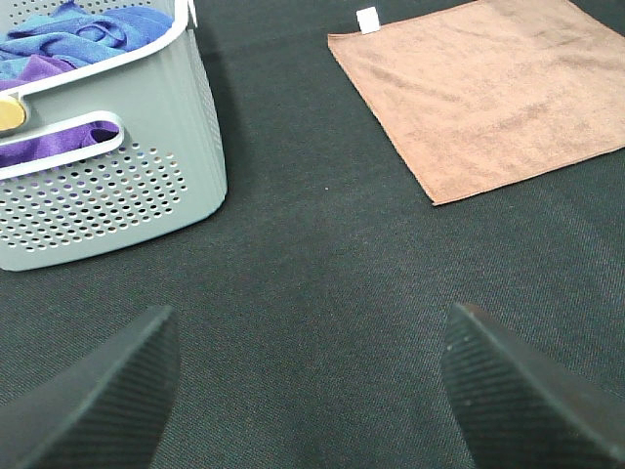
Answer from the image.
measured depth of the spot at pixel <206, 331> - 399mm.
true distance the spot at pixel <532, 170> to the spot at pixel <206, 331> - 347mm.
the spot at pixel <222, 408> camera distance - 357mm.
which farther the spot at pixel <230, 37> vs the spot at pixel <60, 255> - The spot at pixel <230, 37>.
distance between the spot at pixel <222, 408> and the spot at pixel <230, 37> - 524mm.
